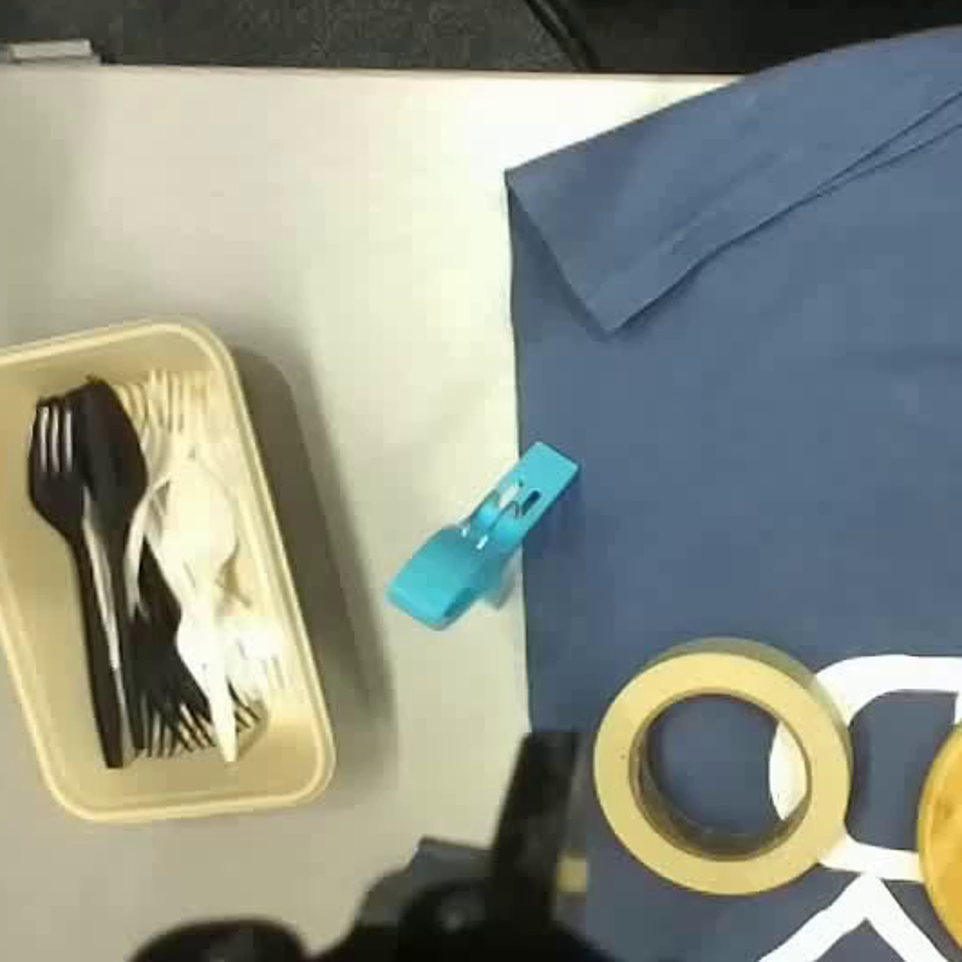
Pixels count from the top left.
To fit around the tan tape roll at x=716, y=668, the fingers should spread 4.5 inches.
